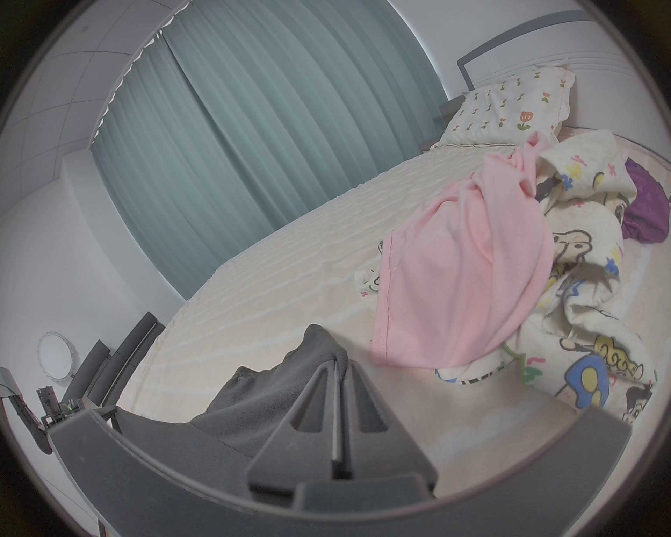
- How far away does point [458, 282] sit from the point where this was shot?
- Depth: 0.097 m.
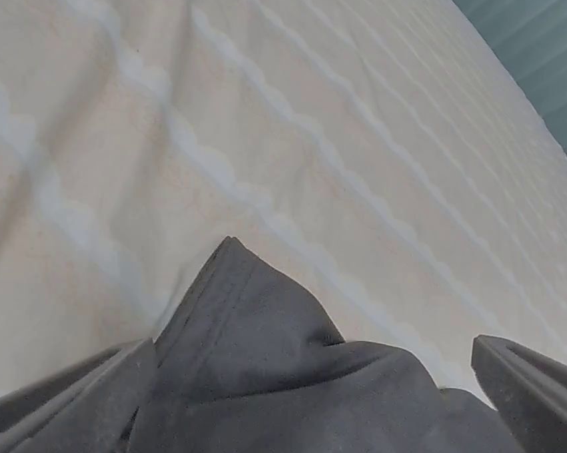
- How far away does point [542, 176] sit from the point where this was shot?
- Depth: 0.642 m.
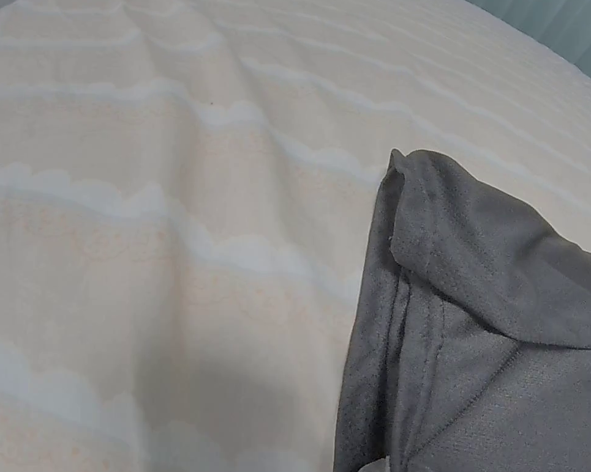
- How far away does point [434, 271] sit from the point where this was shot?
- Depth: 0.131 m.
